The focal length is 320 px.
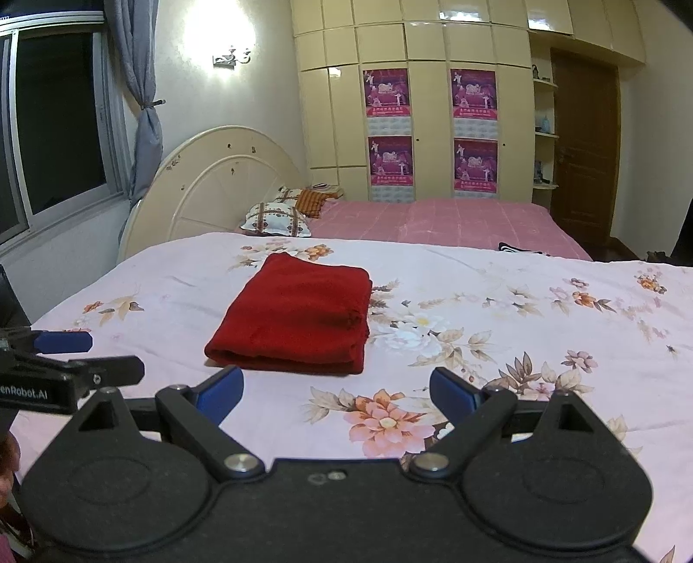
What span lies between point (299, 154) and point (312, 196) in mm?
721

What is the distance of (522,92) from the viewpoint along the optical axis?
194.9cm

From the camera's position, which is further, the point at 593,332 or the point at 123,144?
the point at 123,144

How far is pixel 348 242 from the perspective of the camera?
79.6 centimetres

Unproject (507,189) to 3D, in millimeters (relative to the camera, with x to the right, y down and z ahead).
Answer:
(1494, -945, 2438)

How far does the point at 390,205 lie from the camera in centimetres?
225.3

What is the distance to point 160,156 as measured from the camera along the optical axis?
122.3 cm

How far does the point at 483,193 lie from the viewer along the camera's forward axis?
8.309 feet

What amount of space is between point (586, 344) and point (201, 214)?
1708 mm

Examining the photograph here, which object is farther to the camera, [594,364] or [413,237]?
[413,237]

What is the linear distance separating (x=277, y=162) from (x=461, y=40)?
1.859 meters

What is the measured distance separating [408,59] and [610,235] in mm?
2799

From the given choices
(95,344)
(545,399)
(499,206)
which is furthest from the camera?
(499,206)

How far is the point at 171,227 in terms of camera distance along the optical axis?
4.556 feet

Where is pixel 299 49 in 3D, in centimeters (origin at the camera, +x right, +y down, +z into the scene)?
(-34.2, -224.2, 227.0)

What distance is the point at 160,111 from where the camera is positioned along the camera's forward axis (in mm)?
1234

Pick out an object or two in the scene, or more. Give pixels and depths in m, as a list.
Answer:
- poster (388, 93): 2.322 m

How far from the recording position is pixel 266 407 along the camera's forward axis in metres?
0.352
